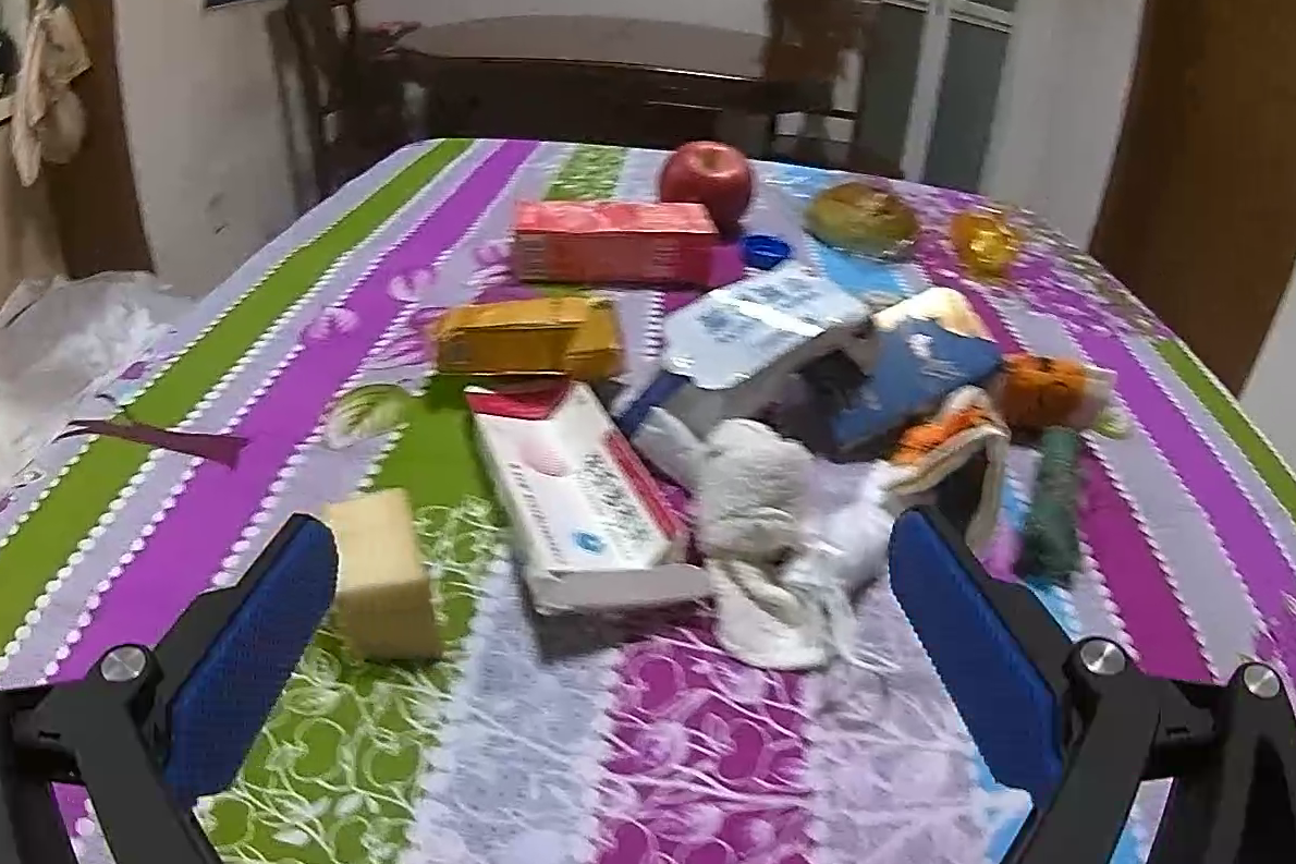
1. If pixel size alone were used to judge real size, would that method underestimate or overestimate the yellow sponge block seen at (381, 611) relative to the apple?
overestimate
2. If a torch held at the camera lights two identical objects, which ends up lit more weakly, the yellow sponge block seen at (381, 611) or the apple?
the apple
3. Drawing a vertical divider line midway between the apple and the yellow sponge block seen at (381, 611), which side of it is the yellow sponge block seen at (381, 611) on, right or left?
left
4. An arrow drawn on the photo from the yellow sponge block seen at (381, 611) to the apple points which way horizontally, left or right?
right
